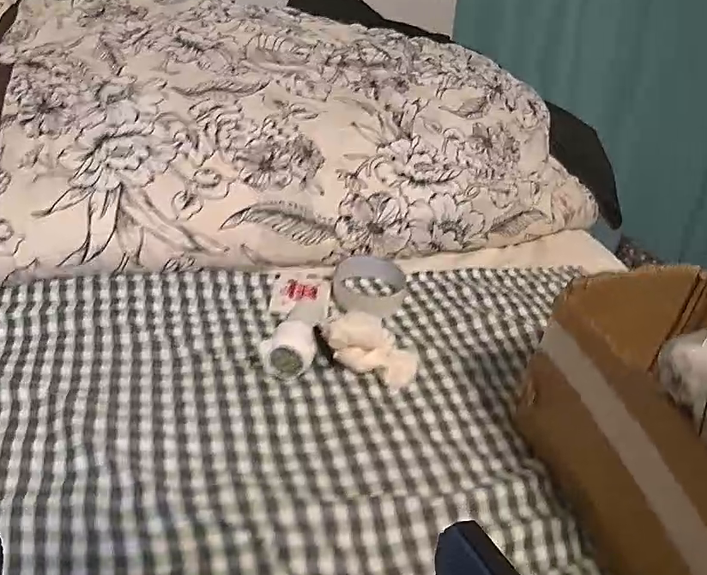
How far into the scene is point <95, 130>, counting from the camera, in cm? 54.8 cm.
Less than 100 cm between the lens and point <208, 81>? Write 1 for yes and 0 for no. 1
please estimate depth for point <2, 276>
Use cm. 48.0 cm.
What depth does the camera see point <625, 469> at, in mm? 320 mm.
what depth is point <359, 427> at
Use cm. 42.7 cm.
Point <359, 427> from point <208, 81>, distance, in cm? 48.3 cm.
